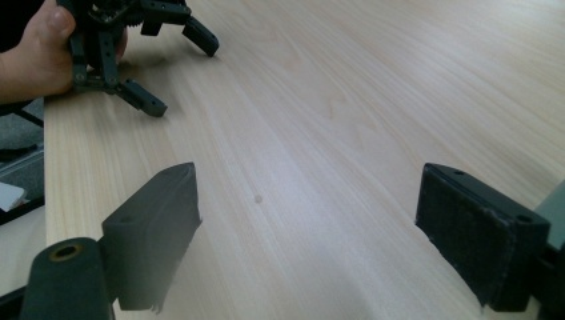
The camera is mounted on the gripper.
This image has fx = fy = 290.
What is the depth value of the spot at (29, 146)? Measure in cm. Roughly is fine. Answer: It's 126 centimeters away.
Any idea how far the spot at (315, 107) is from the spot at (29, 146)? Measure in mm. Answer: Roughly 1518 millimeters in a straight line.
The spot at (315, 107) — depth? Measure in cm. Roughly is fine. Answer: I'd say 26 centimeters.
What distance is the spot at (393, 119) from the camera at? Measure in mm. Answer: Maybe 239 millimeters.
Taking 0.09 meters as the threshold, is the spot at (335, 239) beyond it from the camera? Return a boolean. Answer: true
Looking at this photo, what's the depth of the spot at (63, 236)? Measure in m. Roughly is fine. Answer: Close to 0.21 meters.
